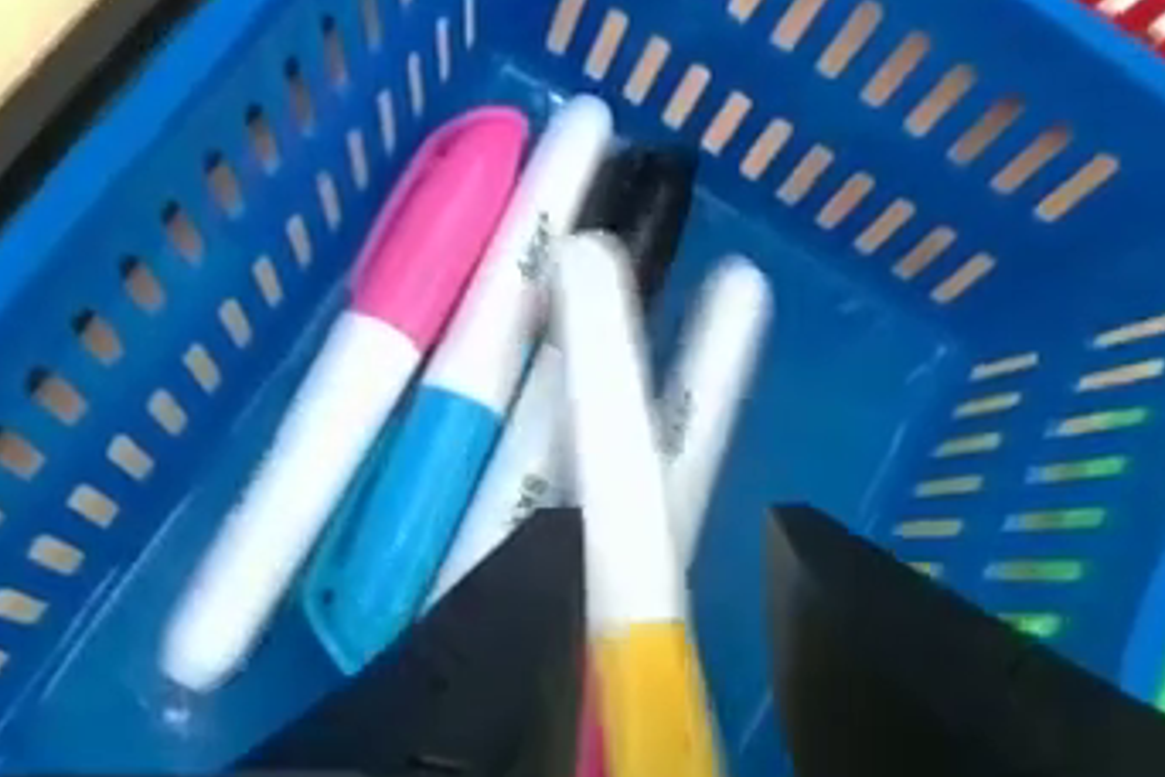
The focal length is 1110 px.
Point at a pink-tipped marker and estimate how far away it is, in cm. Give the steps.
Position in the image: (444, 209)
Edge pixels: (194, 691), (497, 107)
Apparent size = sqrt((497 - 194)^2 + (691 - 107)^2) = 658 px
Physical size: about 8.7 cm
Distance = focal length * physical size / apparent size = 1110 * 8.7 / 658 = 14.7 cm
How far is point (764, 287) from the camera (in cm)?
15.9
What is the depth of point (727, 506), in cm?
16.0
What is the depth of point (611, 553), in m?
0.13
